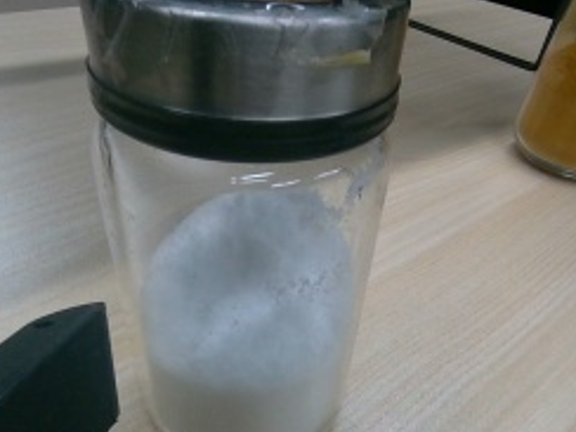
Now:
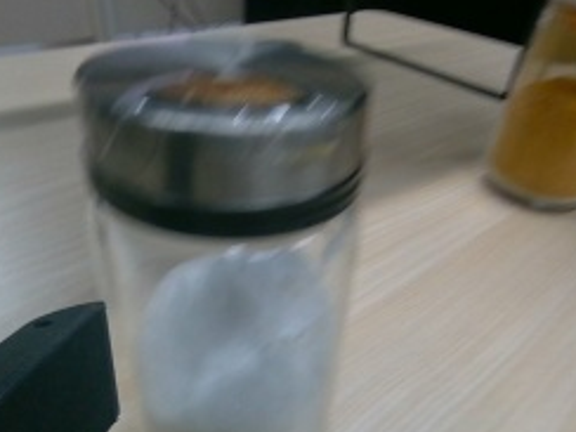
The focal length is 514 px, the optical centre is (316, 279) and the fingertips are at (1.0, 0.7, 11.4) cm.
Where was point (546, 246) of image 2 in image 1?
out of view
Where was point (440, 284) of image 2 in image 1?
[463, 251]
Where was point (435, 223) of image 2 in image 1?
[459, 190]
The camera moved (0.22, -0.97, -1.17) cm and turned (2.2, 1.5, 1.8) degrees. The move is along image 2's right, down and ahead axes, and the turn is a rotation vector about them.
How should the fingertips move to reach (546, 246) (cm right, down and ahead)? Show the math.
Same point in image 1: out of view, so can't triangulate
Depth: about 32.8 cm
Right of the camera = (x - centre x) * depth / focal length = (546 - 316) * 32.8 / 514 = 14.7 cm
Down from the camera = (y - centre y) * depth / focal length = (246 - 279) * 32.8 / 514 = -2.1 cm
From the fingertips = (right, down, depth) - fingertips = (14.7, -2.1, 32.8) - (1.0, 0.7, 11.4) = (13.7, -2.8, 21.4) cm
Would the fingertips close on that exact spot? no
